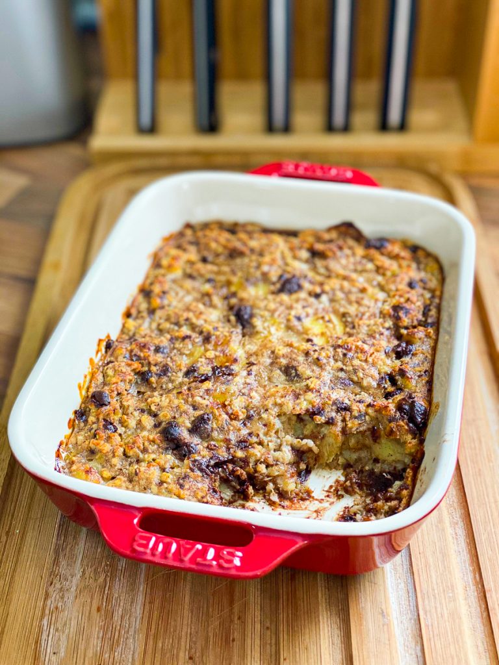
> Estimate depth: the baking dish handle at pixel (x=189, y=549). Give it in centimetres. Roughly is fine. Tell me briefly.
It's 47 cm away.
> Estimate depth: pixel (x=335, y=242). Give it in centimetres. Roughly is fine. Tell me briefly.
It's 65 cm away.
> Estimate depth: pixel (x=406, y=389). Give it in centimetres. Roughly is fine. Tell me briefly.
It's 55 cm away.
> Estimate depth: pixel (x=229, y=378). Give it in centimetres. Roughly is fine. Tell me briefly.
It's 56 cm away.
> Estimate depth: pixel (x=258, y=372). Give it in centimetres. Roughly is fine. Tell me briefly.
It's 57 cm away.
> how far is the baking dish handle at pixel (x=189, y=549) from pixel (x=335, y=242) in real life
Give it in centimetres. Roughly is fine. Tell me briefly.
It comes to 25 cm.
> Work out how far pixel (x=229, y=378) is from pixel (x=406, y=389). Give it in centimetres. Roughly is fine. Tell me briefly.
9 cm
